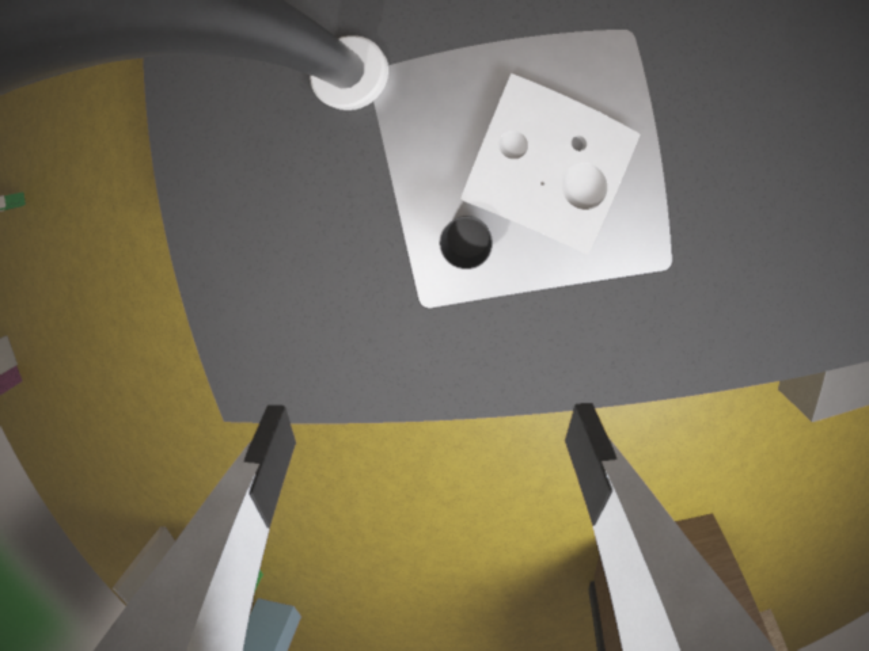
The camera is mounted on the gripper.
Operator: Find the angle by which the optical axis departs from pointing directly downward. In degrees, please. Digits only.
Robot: 22
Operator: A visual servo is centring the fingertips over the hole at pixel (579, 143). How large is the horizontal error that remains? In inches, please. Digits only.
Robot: 6.5
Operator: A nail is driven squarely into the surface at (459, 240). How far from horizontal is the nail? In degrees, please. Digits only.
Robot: 90
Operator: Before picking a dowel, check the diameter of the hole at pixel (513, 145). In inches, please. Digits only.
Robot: 1.3
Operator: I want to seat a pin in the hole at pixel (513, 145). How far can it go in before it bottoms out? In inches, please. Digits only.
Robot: 0.5
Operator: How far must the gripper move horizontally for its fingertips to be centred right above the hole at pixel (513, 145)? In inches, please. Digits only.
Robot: 4.7
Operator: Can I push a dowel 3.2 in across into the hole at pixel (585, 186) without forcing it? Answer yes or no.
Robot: no
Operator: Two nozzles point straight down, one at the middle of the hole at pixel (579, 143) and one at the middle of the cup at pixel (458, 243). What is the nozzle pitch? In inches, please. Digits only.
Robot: 6.5
